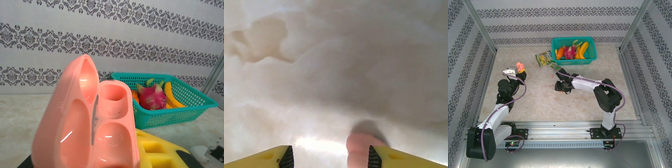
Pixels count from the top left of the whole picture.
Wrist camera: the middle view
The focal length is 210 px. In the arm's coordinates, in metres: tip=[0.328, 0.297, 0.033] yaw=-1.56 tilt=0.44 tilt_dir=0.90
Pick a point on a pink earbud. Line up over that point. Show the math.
Pink earbud: at (358, 154)
Going straight down, the gripper lands at: (348, 130)
Gap right in the image ≈ 0.008 m
Gap up in the image ≈ -0.008 m
Image right, in the arm's axes = (cos(yaw), sin(yaw)) = (cos(-1.56), sin(-1.56)) = (0.011, -1.000)
Image up, in the arm's axes = (-sin(yaw), cos(yaw)) = (1.000, 0.011)
Move = gap right × image right + gap up × image up = 0.008 × (0.011, -1.000) + (-0.008) × (1.000, 0.011) = (-0.008, -0.008) m
New position = tip + move = (0.328, 0.297) + (-0.008, -0.008) = (0.320, 0.289) m
Distance to move = √((-0.008)² + (-0.008)²) = 0.011 m
Lined up before moving (within 0.02 m)? 0.011 < 0.02, so yes
